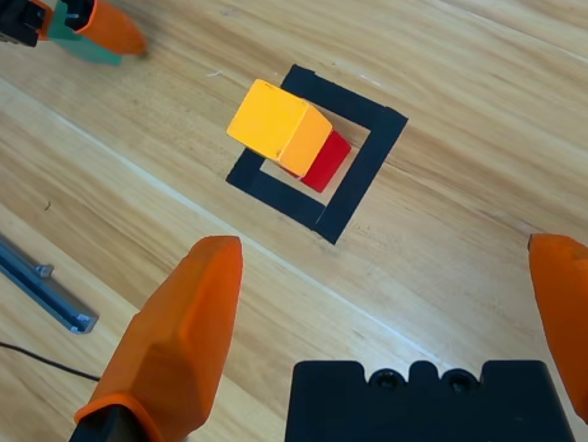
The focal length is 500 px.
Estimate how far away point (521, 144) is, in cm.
32.6
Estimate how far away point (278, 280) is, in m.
0.353
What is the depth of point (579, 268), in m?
0.122
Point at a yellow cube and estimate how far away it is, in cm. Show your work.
Location: (274, 124)
Edges: (242, 104), (319, 149)
Size in the image = sqrt((319 - 242)^2 + (149 - 104)^2) = 89 px
Physical size ≈ 5.2 cm
Depth = focal length * physical size / size in the image = 500 * 5.2 / 89 = 29.2 cm
